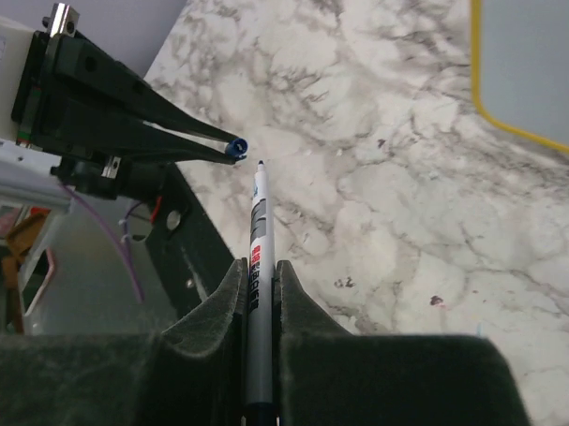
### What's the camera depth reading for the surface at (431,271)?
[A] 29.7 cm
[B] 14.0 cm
A

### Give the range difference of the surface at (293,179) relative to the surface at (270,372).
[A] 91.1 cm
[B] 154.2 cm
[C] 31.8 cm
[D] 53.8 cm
C

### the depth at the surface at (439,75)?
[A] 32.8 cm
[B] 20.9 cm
A

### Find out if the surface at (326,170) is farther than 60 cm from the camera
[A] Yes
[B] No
B

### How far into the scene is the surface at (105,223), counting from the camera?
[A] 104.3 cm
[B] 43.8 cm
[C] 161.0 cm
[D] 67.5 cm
D

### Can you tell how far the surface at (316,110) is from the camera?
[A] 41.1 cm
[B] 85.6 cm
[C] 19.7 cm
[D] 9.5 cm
A

